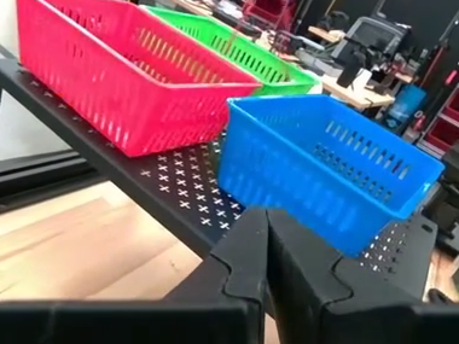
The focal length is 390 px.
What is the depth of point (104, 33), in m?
0.329
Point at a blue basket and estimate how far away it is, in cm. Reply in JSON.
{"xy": [317, 163], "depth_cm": 19.3}
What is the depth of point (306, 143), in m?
0.339
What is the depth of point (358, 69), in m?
1.940
